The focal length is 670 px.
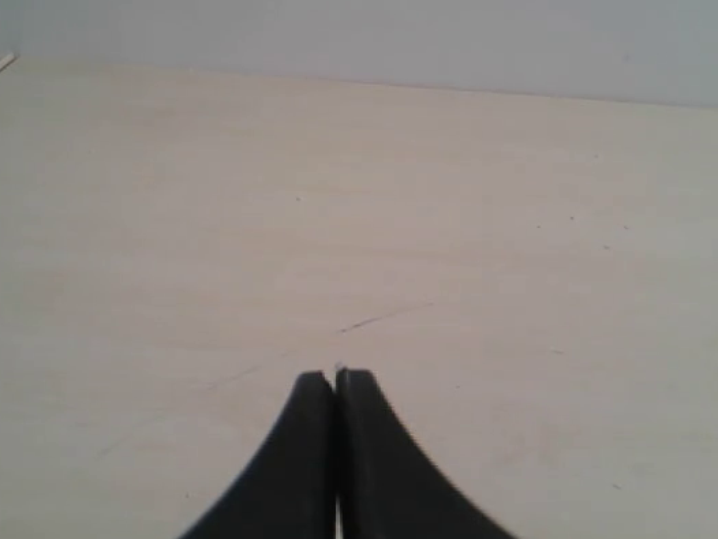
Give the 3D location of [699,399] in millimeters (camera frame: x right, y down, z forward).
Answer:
(174, 66, 360)

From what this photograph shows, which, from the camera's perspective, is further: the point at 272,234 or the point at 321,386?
the point at 272,234

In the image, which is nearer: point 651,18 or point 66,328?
point 66,328

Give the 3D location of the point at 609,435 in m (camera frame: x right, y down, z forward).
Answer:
(0.119, 0.079, 0.334)

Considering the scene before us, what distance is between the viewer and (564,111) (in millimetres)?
648

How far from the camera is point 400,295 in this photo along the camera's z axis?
0.41m

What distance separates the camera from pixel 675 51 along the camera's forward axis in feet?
2.11

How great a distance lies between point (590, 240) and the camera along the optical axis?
474 millimetres

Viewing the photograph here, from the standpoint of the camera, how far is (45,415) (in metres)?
0.32

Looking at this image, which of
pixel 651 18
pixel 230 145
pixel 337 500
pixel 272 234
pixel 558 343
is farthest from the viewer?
pixel 651 18

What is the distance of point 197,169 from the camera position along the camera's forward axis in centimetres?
51.1

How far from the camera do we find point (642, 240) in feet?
1.57

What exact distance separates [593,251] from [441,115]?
0.22 m

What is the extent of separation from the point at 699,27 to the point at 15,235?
0.60 metres

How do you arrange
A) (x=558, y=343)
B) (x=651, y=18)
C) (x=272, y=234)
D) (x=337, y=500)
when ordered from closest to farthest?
(x=337, y=500)
(x=558, y=343)
(x=272, y=234)
(x=651, y=18)

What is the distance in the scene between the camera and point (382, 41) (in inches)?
25.23

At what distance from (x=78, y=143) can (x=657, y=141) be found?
19.44 inches

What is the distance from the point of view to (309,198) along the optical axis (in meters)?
0.49

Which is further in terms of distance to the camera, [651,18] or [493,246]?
[651,18]

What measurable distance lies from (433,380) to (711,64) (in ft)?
1.60

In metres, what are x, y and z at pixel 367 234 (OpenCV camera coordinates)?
(0.006, -0.024, 0.460)

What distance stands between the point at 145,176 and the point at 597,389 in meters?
0.34

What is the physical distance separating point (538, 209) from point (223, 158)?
245 millimetres
